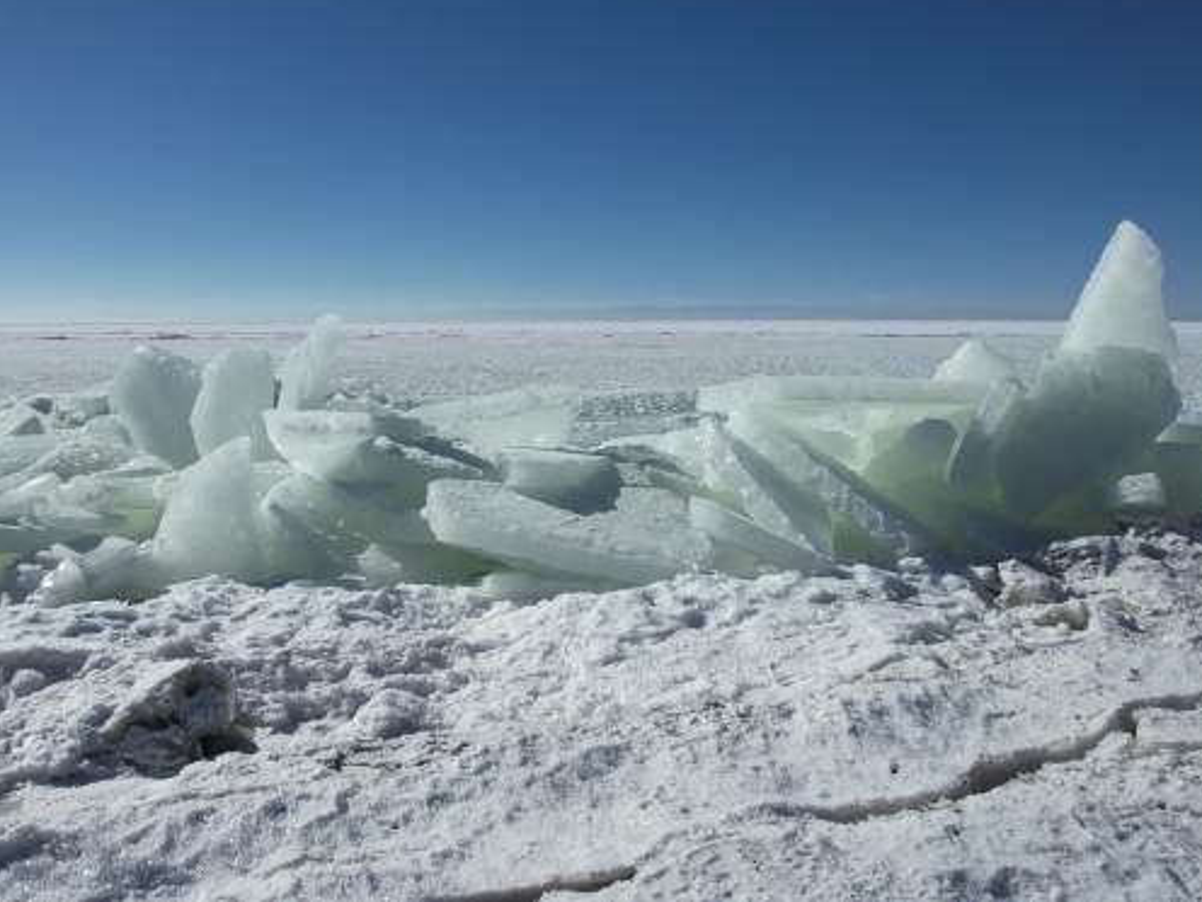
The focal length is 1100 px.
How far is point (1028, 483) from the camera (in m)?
4.043
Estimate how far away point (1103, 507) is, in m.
4.101
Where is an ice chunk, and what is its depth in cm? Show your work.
Position in the image: (834, 391)
Endpoints: (699, 394), (985, 389)
Size in pixels = sqrt((985 - 699)^2 + (394 - 389)^2) = 286 px
Physical size: about 115.0 cm
Distance from the camera = focal length * physical size / size in pixels = 1100 * 115.0 / 286 = 442.3 cm
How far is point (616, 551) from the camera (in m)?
3.606
